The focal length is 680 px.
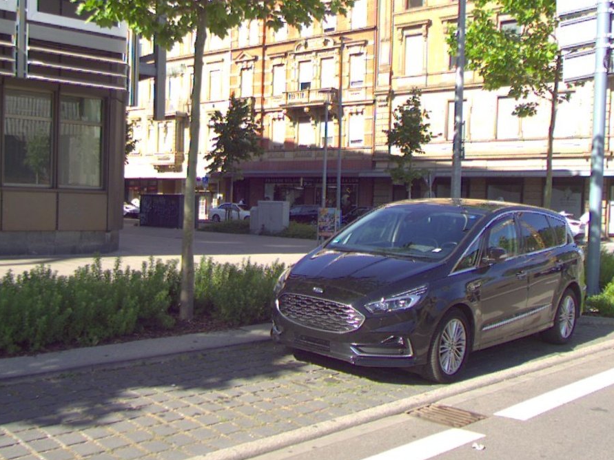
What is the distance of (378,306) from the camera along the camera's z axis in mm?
6173

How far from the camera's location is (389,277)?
6.24 m

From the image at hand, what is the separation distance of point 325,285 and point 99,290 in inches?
99.9

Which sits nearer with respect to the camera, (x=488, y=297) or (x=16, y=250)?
(x=488, y=297)

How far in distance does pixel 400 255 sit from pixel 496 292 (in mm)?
989

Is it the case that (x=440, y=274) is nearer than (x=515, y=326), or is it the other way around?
(x=440, y=274)

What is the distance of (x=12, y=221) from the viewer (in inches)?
546

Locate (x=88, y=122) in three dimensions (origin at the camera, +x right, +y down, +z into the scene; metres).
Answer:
(-5.06, -2.39, 15.31)

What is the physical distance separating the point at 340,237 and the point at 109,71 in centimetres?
852

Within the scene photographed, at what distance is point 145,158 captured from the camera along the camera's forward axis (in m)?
55.2

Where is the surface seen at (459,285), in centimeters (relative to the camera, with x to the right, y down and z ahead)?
(138, 49, 652)

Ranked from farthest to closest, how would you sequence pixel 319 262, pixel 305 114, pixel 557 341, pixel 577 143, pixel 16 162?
pixel 305 114 → pixel 577 143 → pixel 16 162 → pixel 557 341 → pixel 319 262

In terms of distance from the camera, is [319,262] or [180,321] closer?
[319,262]

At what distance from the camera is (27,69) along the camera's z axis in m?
12.9

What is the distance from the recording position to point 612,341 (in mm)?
8952

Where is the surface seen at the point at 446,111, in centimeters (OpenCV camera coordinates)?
(791, -660, 4088)

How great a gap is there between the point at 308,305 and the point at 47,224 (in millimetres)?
9752

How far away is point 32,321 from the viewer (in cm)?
619

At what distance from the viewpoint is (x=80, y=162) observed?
15.1 meters

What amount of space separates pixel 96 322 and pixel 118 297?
1.17 feet

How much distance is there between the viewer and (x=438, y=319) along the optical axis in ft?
20.9

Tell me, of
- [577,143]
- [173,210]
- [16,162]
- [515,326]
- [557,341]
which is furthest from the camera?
[577,143]

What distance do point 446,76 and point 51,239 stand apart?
1212 inches
